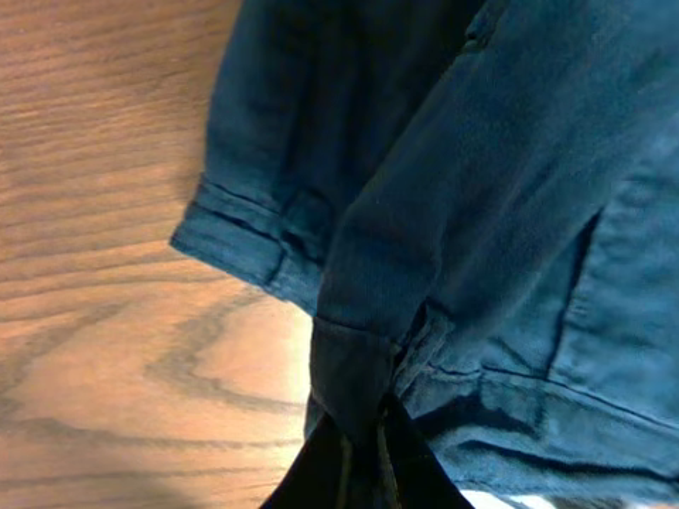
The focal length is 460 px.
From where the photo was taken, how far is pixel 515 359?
0.615ft

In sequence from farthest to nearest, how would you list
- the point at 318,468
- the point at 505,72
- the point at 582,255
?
1. the point at 582,255
2. the point at 505,72
3. the point at 318,468

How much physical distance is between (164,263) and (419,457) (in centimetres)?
15.0

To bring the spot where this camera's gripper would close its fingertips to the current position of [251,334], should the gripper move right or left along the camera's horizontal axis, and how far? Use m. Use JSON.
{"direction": "left", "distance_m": 0.041}

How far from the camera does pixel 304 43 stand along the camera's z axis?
0.161 metres

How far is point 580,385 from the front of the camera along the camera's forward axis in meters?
0.188

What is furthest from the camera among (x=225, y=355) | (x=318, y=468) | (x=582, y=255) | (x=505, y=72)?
(x=225, y=355)

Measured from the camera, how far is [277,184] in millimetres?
173

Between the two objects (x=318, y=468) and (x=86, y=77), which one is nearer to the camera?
(x=318, y=468)

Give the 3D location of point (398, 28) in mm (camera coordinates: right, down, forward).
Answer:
(20, -78, 158)

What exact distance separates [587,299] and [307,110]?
132 mm

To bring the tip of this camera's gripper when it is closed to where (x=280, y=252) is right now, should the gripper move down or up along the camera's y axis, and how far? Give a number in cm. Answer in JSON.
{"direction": "up", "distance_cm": 3.5}

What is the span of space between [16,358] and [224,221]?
0.375ft

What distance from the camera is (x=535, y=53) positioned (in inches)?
5.92

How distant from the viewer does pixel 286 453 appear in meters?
0.209

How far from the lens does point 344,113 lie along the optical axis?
167mm

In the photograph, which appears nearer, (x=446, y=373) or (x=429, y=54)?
(x=429, y=54)

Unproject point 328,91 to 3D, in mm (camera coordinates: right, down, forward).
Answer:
(-4, -59, 166)

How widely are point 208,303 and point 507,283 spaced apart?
4.71 inches

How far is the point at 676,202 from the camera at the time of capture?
0.552ft

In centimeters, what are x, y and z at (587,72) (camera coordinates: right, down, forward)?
(8.5, -6.3, 15.2)

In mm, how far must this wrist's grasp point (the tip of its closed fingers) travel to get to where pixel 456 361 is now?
96

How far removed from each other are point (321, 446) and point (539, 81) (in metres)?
0.139

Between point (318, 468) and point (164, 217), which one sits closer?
point (318, 468)

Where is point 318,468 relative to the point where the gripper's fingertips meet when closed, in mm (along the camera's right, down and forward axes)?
(-7, -4, -32)

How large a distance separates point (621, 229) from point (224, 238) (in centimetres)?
15.4

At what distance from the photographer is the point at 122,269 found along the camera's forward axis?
7.47 inches
